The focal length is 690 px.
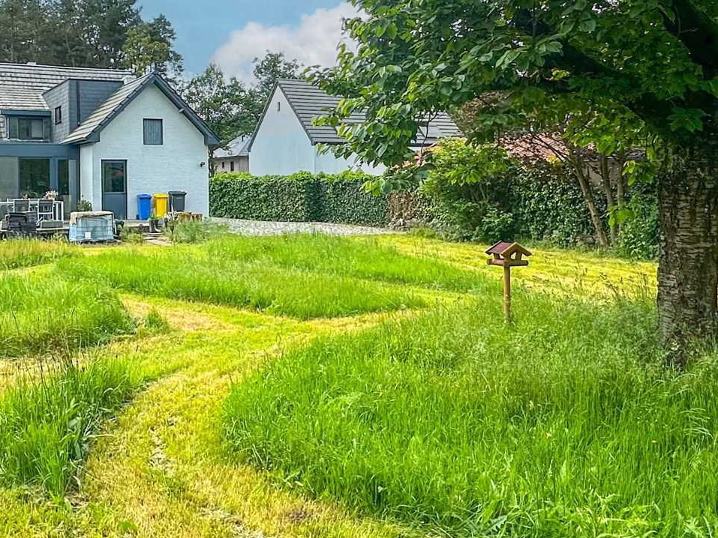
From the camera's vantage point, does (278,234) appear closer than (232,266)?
No

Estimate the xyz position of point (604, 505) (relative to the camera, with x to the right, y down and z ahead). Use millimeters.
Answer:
(983, 958, 3238)

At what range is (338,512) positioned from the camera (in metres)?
3.40

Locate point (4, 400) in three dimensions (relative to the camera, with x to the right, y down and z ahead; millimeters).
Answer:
(-2316, 834, 4327)

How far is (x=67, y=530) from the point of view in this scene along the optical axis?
3.19 metres

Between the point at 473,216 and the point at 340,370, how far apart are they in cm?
1191

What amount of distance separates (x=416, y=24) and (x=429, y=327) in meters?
2.75

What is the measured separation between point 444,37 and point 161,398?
10.5 ft

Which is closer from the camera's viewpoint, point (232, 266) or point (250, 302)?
point (250, 302)

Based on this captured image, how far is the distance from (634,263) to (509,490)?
31.6 ft

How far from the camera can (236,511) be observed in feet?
11.1

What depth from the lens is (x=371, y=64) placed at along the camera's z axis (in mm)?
4897

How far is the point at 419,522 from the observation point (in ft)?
10.9

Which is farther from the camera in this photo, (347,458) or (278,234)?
(278,234)

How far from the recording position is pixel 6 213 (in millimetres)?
19322

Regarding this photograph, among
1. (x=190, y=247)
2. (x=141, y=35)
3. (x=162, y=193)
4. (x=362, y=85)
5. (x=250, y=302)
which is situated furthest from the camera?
(x=141, y=35)

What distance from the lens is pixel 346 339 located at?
5.98m

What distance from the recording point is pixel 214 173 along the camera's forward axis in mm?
35892

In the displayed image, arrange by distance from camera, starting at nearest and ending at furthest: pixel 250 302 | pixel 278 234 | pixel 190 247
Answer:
1. pixel 250 302
2. pixel 190 247
3. pixel 278 234

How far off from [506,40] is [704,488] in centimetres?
253

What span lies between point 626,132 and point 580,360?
200 cm

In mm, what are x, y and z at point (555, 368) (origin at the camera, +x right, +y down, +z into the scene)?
(1181, 583, 4719)

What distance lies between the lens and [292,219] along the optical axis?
974 inches
